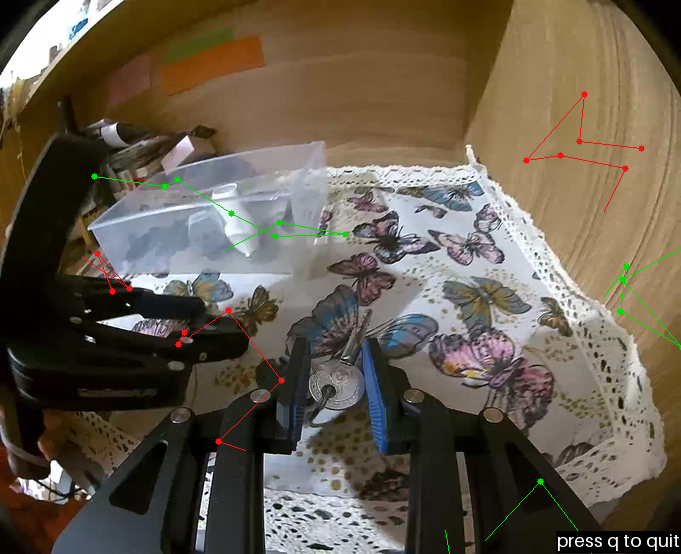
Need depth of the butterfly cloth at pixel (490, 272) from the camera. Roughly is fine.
Approximately 20cm.
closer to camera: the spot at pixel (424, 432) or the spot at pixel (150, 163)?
The spot at pixel (424, 432).
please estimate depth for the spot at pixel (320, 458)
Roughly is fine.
Approximately 11cm.
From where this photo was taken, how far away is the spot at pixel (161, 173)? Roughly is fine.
Approximately 30cm.
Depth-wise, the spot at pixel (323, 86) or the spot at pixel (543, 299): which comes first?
The spot at pixel (543, 299).
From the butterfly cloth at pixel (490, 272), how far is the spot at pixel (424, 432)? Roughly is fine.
Approximately 18cm.
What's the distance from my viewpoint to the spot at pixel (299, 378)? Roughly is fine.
Approximately 9cm.
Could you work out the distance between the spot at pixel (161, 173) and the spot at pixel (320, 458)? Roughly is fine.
Approximately 40cm.
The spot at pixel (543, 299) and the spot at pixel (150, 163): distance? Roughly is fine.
Approximately 54cm.
